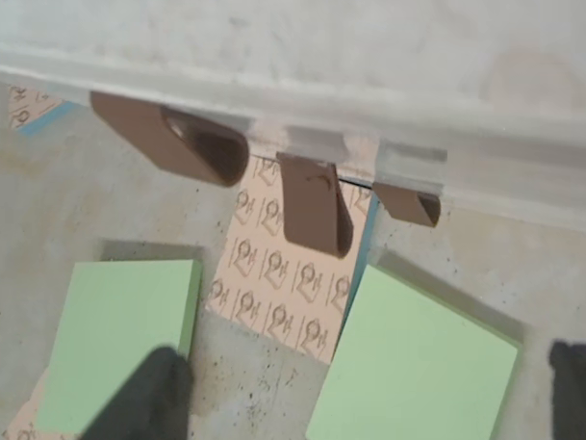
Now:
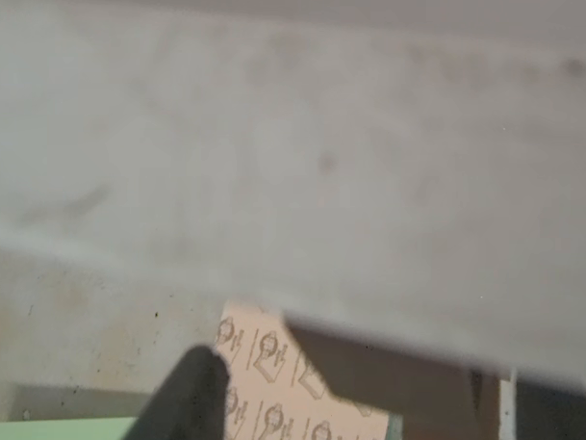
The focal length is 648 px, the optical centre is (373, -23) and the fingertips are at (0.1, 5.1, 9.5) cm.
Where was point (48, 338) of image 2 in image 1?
[124, 207]
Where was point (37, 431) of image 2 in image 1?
[116, 267]
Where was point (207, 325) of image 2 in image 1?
[231, 198]
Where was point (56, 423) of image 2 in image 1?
[129, 262]
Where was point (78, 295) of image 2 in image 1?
[144, 177]
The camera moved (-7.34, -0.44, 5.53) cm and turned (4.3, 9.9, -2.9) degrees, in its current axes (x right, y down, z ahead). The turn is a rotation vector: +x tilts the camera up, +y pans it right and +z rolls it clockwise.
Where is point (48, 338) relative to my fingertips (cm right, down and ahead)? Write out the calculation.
Same point in image 1: (124, 207)
Lens distortion: small
Corrected for the turn = (124, 207) rotated by (-4.3, -9.9, 2.9) degrees = (-40, 270)
Parallax in x = -40 - 48 = -88 px
Pixels from centre = -40 - 373 = -413 px
Depth = (focal length · move right - pixels from centre · move ahead) / parallax = (648 · (-7.34) - (-413) · 5.53) / (-88) = (-4756.32 - (-2283.89)) / (-88) = -2472.43 / (-88) = 28.1 cm
Right of the camera ≈ -14.1 cm
Down from the camera ≈ 14.5 cm
From the fingertips = (right, down, depth) - fingertips = (-14.1, 14.5, 28.1) - (0.1, 5.1, 9.5) = (-14.2, 9.4, 18.6) cm
Would the fingertips close on that exact spot? no
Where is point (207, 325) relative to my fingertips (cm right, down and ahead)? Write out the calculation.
Same point in image 1: (231, 198)
Lens distortion: small
Corrected for the turn = (231, 198) rotated by (-4.3, -9.9, 2.9) degrees = (88, 257)
Parallax in x = 88 - 207 = -119 px
Pixels from centre = 88 - 373 = -285 px
Depth = (focal length · move right - pixels from centre · move ahead) / parallax = (648 · (-7.34) - (-285) · 5.53) / (-119) = (-4756.32 - (-1576.05)) / (-119) = -3180.27 / (-119) = 26.7 cm
Right of the camera ≈ -6.9 cm
Down from the camera ≈ 13.3 cm
From the fingertips = (right, down, depth) - fingertips = (-6.9, 13.3, 26.7) - (0.1, 5.1, 9.5) = (-7.0, 8.2, 17.2) cm
Would the fingertips close on that exact spot? no
